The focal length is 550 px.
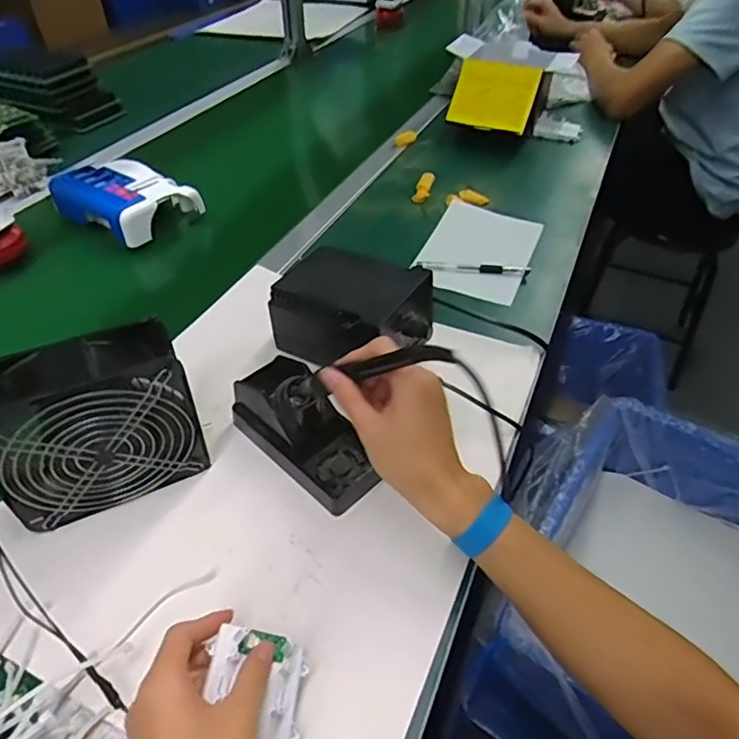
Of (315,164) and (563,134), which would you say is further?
(315,164)

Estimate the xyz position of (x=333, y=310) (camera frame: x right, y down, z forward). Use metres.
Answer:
(-0.035, -0.058, 0.544)

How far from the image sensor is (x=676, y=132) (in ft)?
3.828

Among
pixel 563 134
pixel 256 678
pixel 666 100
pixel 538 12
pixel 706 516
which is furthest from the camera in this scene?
pixel 538 12

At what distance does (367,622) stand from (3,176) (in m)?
0.843

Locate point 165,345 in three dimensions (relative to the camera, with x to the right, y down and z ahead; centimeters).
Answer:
(-16.1, -1.9, 43.7)

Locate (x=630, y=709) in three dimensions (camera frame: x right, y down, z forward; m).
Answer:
(0.176, 0.229, 0.373)

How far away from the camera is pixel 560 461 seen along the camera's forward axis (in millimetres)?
725

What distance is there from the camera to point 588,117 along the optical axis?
1.062 metres

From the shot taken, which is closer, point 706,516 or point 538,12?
point 706,516

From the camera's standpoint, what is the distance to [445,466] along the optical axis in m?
0.404

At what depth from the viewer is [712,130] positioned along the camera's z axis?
1.081 m

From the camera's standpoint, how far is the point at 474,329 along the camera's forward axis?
64.0 centimetres

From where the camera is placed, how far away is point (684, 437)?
2.410 ft

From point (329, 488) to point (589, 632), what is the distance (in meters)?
0.227

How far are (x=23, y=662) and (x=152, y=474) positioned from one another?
15.3 cm

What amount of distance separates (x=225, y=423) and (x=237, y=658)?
9.42 inches

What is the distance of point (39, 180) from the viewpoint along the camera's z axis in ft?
2.853

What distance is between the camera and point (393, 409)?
40.2 centimetres

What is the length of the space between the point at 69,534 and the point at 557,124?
1.006 meters

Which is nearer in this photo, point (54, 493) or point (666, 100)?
point (54, 493)

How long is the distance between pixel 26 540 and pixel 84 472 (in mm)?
81

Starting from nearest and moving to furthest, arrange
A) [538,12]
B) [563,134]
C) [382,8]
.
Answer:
[563,134], [538,12], [382,8]
